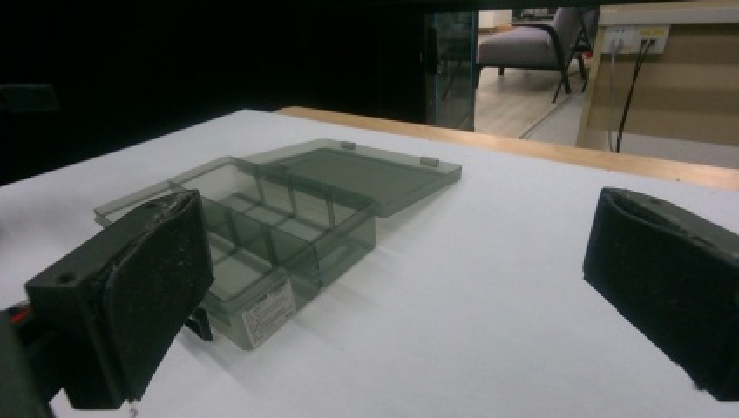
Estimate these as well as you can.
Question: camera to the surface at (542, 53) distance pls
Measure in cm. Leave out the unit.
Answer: 252.1

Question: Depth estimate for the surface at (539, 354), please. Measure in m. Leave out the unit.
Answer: 0.196

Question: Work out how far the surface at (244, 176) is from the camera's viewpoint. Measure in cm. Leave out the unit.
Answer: 38.8

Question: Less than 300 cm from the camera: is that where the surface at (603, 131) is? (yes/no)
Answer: yes

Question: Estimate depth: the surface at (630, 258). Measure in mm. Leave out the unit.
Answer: 72

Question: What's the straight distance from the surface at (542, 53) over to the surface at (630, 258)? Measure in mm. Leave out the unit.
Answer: 2889

